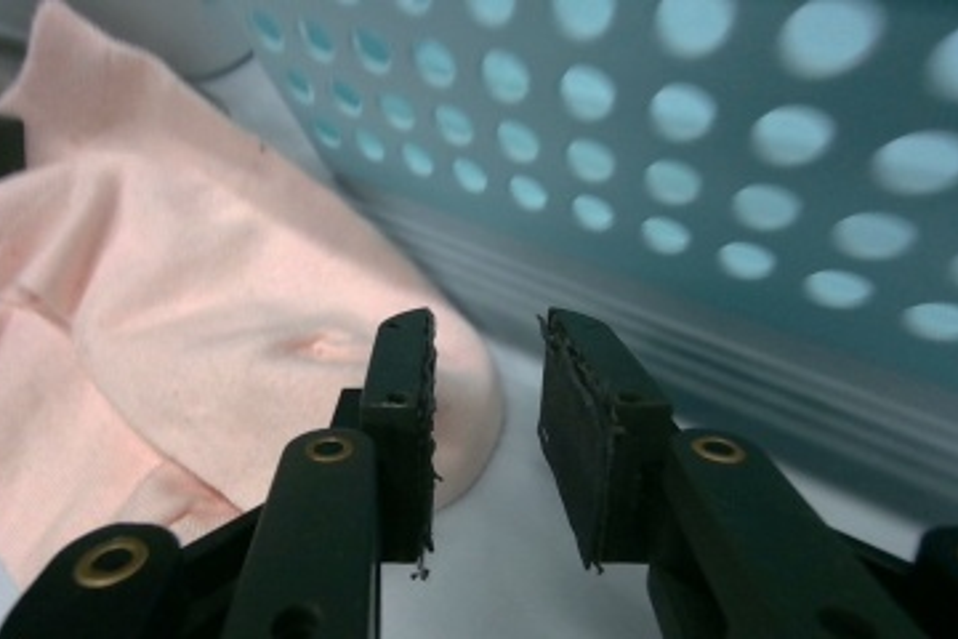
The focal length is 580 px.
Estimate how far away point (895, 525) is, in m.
0.098
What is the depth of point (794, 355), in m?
0.116
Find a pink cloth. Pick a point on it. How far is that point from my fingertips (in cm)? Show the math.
Where the fingertips would meet: at (483, 353), depth ≈ 11.2 cm
Pink cloth: at (150, 291), depth ≈ 14.0 cm
Ahead = object depth - fingertip depth = 14.0 - 11.2 = 2.8 cm
Right of the fingertips ≈ -7.8 cm
Down from the fingertips ≈ -1.3 cm
Total distance = sqrt(ahead^2 + right^2 + down^2) = sqrt(2.8^2 + (-7.8)^2 + (-1.3)^2) = 8.4 cm
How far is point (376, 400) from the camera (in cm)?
7.4
